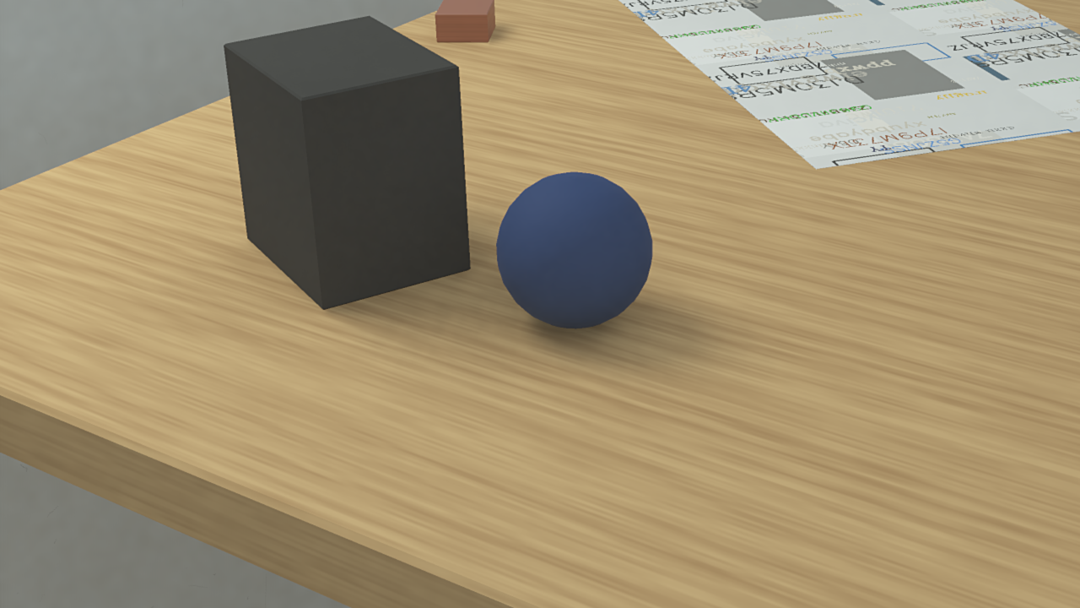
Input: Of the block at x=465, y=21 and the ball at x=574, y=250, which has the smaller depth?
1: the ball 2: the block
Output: 1
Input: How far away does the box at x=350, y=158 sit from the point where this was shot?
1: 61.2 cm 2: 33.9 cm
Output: 1
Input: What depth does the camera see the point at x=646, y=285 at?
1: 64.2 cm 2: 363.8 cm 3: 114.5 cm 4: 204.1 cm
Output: 1
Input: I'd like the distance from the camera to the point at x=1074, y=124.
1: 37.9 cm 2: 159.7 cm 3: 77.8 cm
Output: 3
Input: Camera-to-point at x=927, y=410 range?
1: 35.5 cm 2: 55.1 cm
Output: 2
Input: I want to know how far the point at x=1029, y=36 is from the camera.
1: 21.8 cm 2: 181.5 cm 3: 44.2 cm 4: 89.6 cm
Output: 4
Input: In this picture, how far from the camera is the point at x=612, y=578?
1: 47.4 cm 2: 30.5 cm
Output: 1
